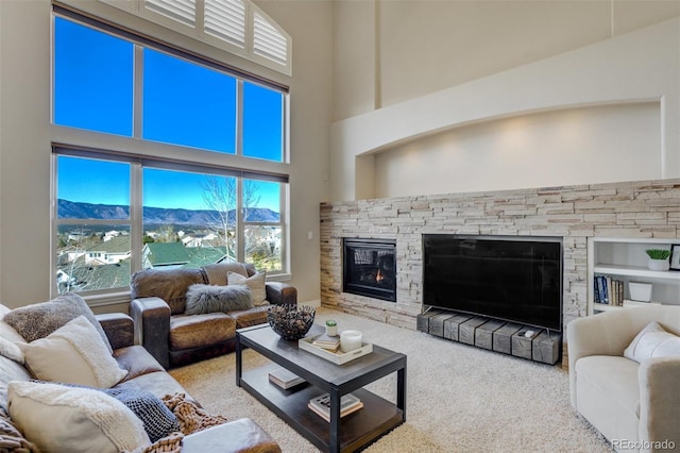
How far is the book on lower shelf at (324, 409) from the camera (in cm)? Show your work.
Endpoints: (314, 413), (359, 398)
Real size ≈ 31.8 cm
Size in pixels = √((359 - 314)² + (413 - 398)²) = 47 px
Focal length ≈ 330 px
Depth = focal length × real size / size in pixels = 330 × 31.8 / 47 = 223.3 cm
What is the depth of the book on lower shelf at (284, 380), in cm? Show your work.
Endpoints: (268, 374), (305, 381)
Real size ≈ 29.4 cm
Size in pixels = √((305 - 268)² + (381 - 374)²) = 38 px
Depth = focal length × real size / size in pixels = 330 × 29.4 / 38 = 255.3 cm
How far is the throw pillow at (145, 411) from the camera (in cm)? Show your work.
Endpoints: (115, 388), (162, 438)
Real size ≈ 28.0 cm
Size in pixels = √((162 - 115)² + (438 - 388)²) = 69 px
Depth = focal length × real size / size in pixels = 330 × 28.0 / 69 = 133.9 cm
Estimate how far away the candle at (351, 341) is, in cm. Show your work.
Endpoints: (347, 330), (347, 352)
Real size ≈ 15.2 cm
Size in pixels = 352 - 330 = 22 px
Depth = focal length × real size / size in pixels = 330 × 15.2 / 22 = 228.0 cm
